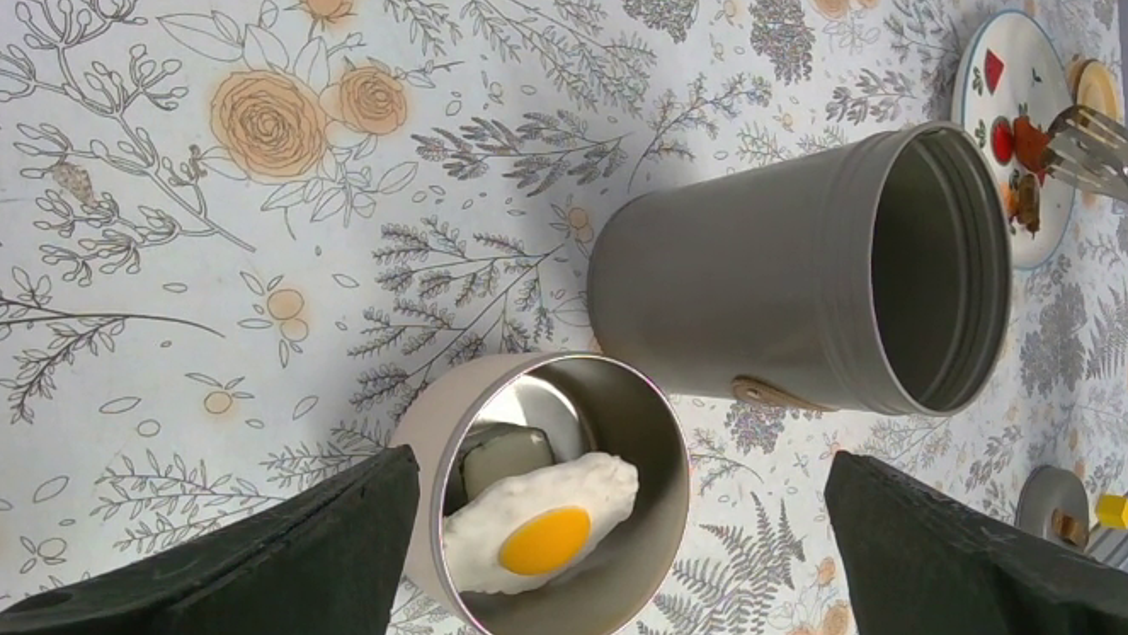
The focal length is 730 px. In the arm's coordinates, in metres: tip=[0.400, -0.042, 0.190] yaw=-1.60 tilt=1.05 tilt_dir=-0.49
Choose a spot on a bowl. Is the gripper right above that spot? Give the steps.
Bowl: pixel (570, 394)
Going straight down, the gripper lands at: (354, 432)
Error right in the picture: about 0.096 m
Error up in the picture: about 0.016 m
Picture right, in the arm's axes = (cos(yaw), sin(yaw)) = (cos(-1.60), sin(-1.60)) = (-0.029, -1.000)
Picture up, in the arm's axes = (-sin(yaw), cos(yaw)) = (1.000, -0.029)
Move = error right * picture right + error up * picture up = 0.096 * (-0.029, -1.000) + 0.016 * (1.000, -0.029) = (0.013, -0.096) m
Goal = tip + move = (0.400, -0.042) + (0.013, -0.096) = (0.413, -0.138) m
Length of the move = sqrt(0.013^2 + (-0.096)^2) = 0.097 m
Lined up (within 0.02 m)? 0.097 >= 0.02, so no
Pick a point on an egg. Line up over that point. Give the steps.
Egg: pixel (529, 526)
Going straight down, the gripper lands at: (354, 432)
Error right in the picture: about 0.052 m
Error up in the picture: about -0.035 m
Picture right, in the arm's axes = (cos(yaw), sin(yaw)) = (cos(-1.60), sin(-1.60)) = (-0.029, -1.000)
Picture up, in the arm's axes = (-sin(yaw), cos(yaw)) = (1.000, -0.029)
Move = error right * picture right + error up * picture up = 0.052 * (-0.029, -1.000) + (-0.035) * (1.000, -0.029) = (-0.037, -0.051) m
Goal = tip + move = (0.400, -0.042) + (-0.037, -0.051) = (0.363, -0.093) m
Length of the move = sqrt((-0.037)^2 + (-0.051)^2) = 0.063 m
Lined up already (within 0.02 m)? 0.063 >= 0.02, so no
